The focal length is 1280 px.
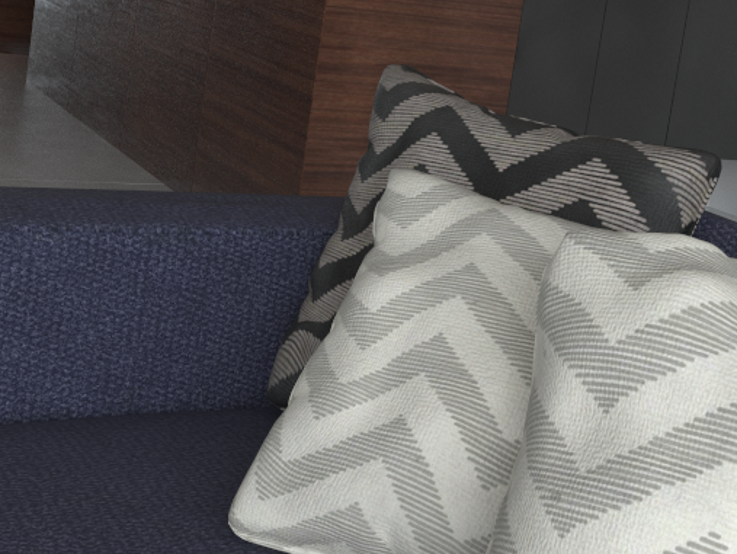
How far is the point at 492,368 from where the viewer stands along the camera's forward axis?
108 centimetres

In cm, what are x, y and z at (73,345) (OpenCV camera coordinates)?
(-31, 7, 137)

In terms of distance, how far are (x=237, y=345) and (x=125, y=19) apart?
9.97ft

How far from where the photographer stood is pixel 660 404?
2.92ft

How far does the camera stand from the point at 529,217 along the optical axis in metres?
1.20

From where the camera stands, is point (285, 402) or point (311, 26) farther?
point (311, 26)

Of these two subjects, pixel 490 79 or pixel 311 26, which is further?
pixel 490 79

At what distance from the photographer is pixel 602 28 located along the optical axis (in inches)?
133

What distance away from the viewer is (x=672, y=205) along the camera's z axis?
4.18ft

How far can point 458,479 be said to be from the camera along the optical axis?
1.04 meters

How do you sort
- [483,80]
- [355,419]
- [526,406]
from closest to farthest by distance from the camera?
[526,406], [355,419], [483,80]

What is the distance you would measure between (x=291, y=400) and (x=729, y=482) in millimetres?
432

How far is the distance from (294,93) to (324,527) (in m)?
2.13

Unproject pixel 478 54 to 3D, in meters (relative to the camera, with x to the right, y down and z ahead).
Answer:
(0.28, -0.55, 3.18)

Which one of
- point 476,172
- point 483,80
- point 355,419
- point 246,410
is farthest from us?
point 483,80

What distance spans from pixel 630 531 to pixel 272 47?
2.50m

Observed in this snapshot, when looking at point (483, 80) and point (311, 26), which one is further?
point (483, 80)

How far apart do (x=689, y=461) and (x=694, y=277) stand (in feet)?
0.45

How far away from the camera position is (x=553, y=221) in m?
1.19

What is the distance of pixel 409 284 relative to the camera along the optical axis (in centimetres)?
116

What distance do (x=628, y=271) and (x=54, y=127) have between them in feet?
12.6

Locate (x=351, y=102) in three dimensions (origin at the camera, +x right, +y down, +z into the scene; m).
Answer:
(-0.04, -0.41, 3.05)

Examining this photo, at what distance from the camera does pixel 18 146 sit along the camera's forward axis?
4.14m
